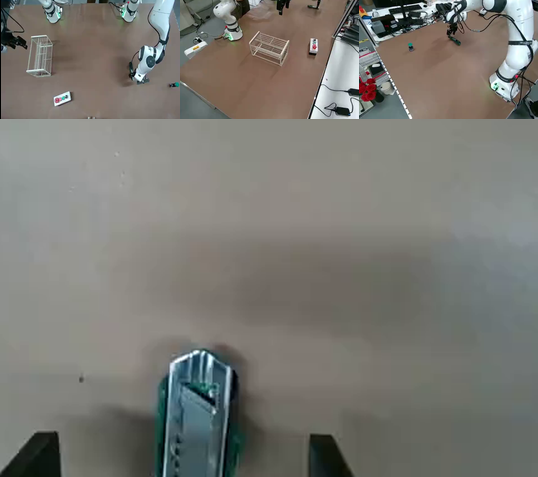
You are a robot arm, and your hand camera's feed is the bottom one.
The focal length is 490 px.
### What's the approach-axis offset to the knife at (200, 465) from the fingertips?
around 0.8 cm

### How far is the knife at (200, 465) displaced sideways from the gripper fingers?
right: 0.4 cm

### gripper cam: up or down to line up with the knife at (200, 465)?
down

